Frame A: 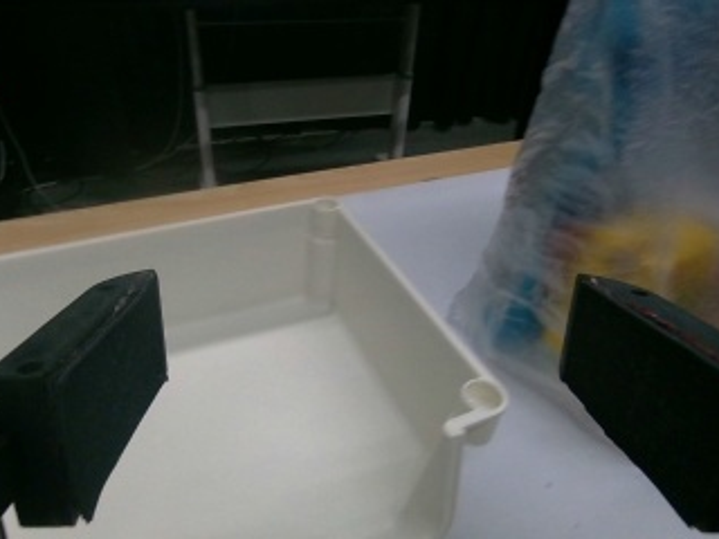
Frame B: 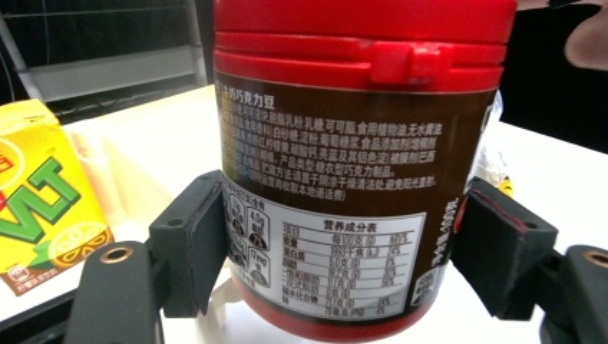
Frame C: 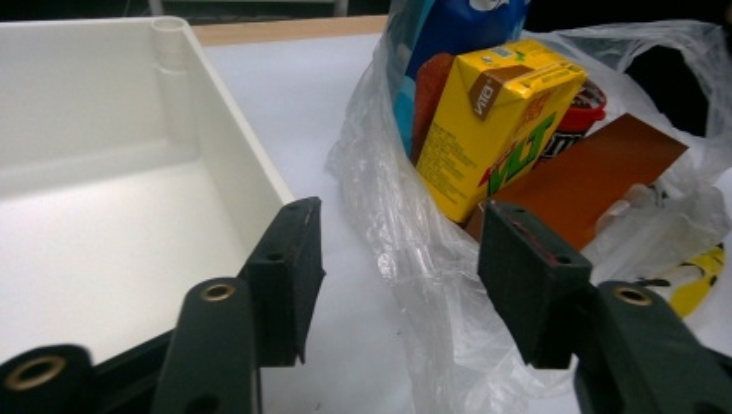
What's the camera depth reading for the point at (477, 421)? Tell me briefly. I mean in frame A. Roughly 201 millimeters from the viewpoint.
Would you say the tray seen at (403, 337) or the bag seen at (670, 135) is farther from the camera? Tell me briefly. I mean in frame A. The tray.
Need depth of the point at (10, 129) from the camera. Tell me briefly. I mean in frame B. Maybe 165 millimeters.
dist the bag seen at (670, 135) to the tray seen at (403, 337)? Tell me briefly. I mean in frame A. Roughly 158 millimeters.
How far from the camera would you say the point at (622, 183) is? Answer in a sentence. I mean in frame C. The depth is 214 millimeters.
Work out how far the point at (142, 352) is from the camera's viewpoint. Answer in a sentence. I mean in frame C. Its depth is about 64 millimeters.
